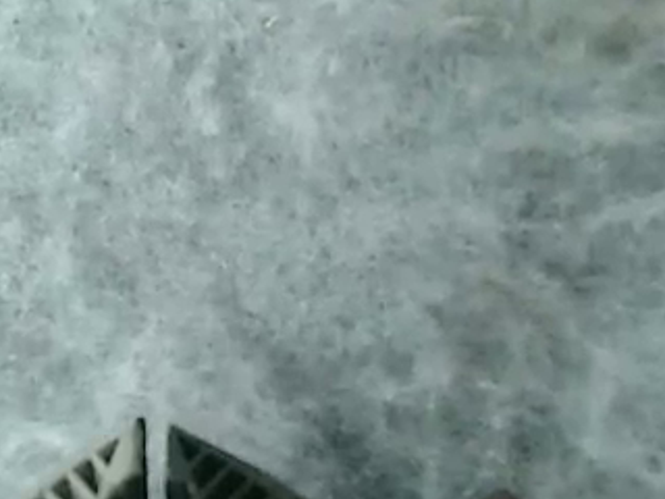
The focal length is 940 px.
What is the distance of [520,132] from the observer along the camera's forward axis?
0.490 ft

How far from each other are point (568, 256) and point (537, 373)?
18 mm

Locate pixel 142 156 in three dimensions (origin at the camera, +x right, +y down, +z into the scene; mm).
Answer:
(-31, -15, 151)

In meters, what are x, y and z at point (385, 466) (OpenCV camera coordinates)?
(0.008, 0.033, 0.139)

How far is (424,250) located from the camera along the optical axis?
14.6cm

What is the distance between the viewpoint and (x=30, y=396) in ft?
0.468

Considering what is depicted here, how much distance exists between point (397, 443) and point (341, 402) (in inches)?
0.41

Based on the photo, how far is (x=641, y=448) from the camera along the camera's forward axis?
0.455 ft

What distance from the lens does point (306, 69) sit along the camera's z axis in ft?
0.502

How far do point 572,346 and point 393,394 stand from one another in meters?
0.027

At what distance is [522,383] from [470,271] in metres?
0.018

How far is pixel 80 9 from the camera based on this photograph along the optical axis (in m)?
0.156

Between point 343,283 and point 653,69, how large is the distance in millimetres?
57

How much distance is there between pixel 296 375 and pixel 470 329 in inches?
1.07

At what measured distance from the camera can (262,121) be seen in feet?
0.496

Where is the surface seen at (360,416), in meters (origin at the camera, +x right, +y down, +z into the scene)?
(0.004, 0.025, 0.141)

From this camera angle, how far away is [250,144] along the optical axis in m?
0.150

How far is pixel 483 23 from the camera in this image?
0.502ft
